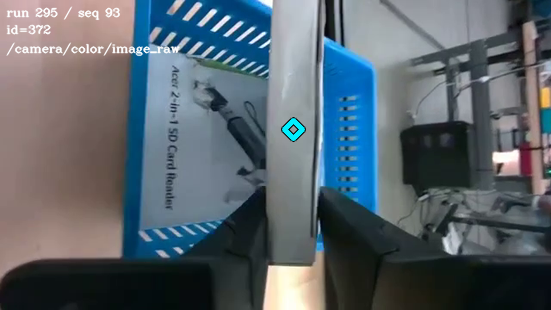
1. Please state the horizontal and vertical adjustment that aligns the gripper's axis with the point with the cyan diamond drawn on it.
left: 5 mm; up: 34 mm
